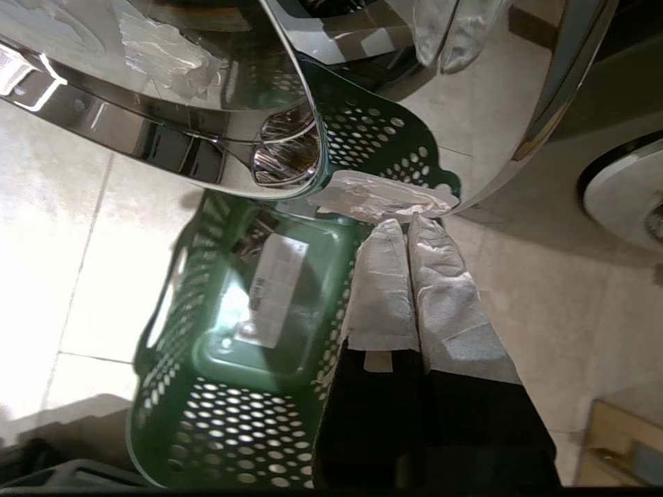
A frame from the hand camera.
How far off is the spot at (565, 402) from whoever took this picture? Use cm. Answer: 94.2 cm.
Judging from the image, how far is the spot at (565, 402) from the spot at (550, 280)? Use cm. Answer: 27.5 cm.
Can you estimate how far the spot at (621, 290) is from the spot at (68, 406)? Use cm. Answer: 112.4 cm.
the spot at (40, 263) or the spot at (550, 280) nearer to camera Answer: The spot at (40, 263).
Straight-line distance, the spot at (532, 372) to the spot at (40, 263)? Use cm. Answer: 93.5 cm.
